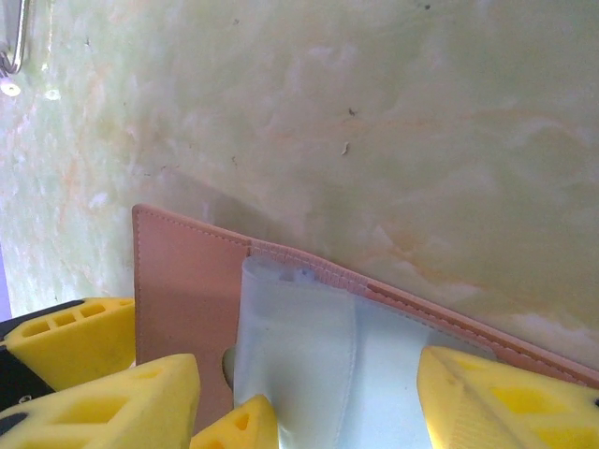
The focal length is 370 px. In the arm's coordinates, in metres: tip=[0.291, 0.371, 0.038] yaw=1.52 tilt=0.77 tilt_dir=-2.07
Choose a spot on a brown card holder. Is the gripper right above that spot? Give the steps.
Brown card holder: at (188, 259)
Going straight down, the gripper lands at: (345, 345)
Error right in the image ≈ -0.066 m
Error up in the image ≈ 0.019 m
Image right, in the arm's axes = (cos(yaw), sin(yaw)) = (cos(1.52), sin(1.52)) = (0.051, 0.999)
Image up, in the arm's axes = (-sin(yaw), cos(yaw)) = (-0.999, 0.051)
Move = error right × image right + error up × image up = -0.066 × (0.051, 0.999) + 0.019 × (-0.999, 0.051) = (-0.022, -0.065) m
Target = tip + move = (0.291, 0.371) + (-0.022, -0.065) = (0.269, 0.306) m
Length of the move = √((-0.022)² + (-0.065)²) = 0.069 m
Lined up (within 0.02 m)? 0.069 ≥ 0.02, so no
